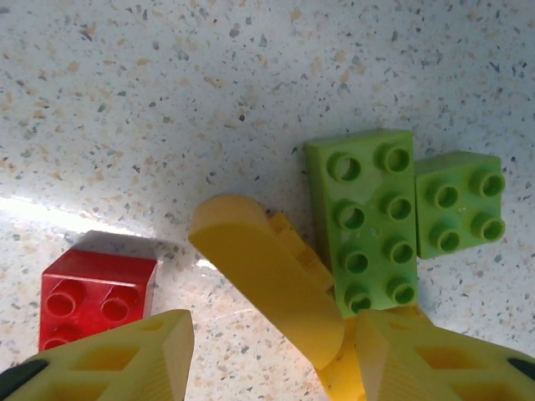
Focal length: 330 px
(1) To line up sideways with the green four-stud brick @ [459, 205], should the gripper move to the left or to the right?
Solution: right
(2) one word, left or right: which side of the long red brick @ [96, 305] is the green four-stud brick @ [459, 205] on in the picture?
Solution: right
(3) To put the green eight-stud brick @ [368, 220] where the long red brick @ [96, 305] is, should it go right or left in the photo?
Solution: left
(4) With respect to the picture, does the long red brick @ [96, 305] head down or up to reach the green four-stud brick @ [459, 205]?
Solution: up
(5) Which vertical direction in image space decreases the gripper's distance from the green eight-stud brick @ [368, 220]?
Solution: up
